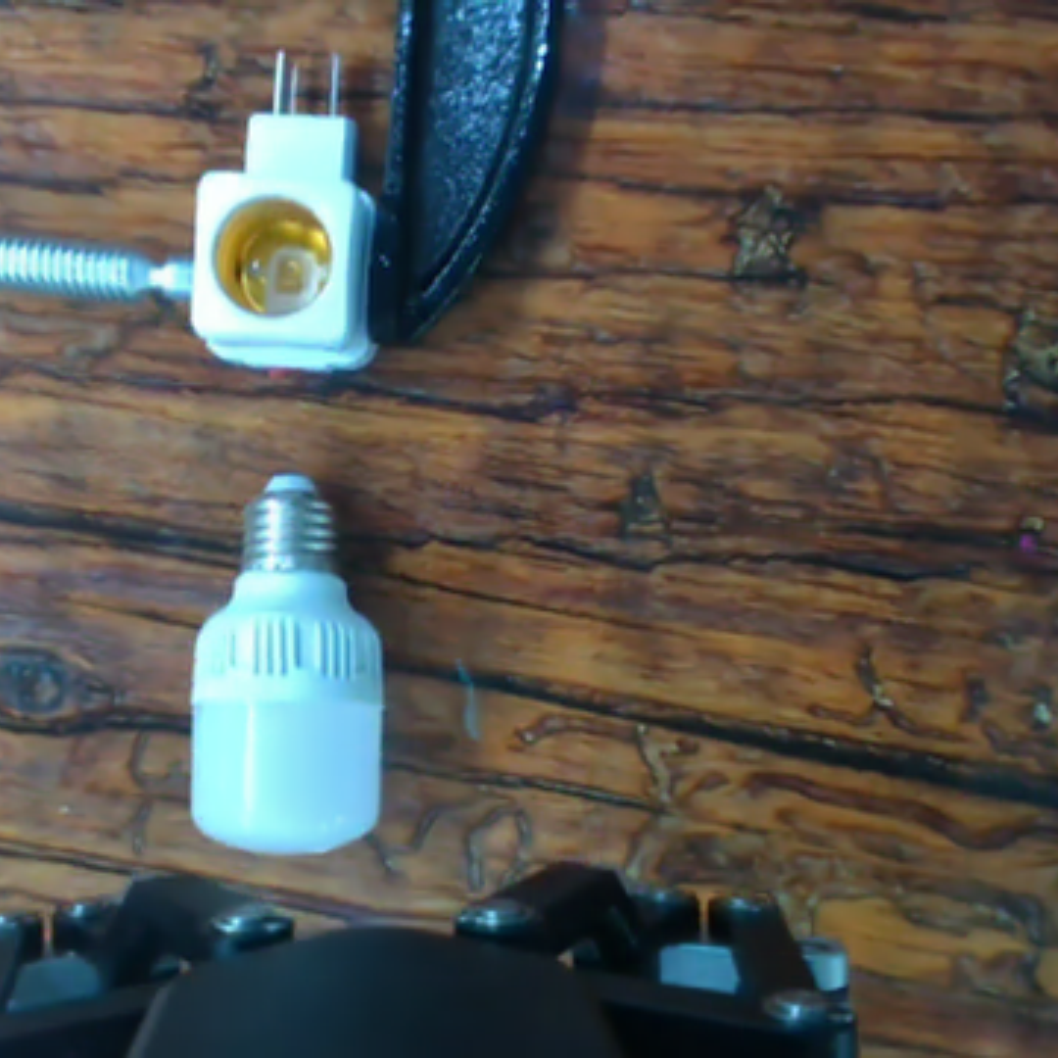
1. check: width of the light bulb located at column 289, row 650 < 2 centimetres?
No.
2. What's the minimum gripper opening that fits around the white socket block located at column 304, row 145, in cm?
4.2
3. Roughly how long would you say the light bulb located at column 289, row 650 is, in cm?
9.7
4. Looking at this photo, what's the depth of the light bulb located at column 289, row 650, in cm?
32.9
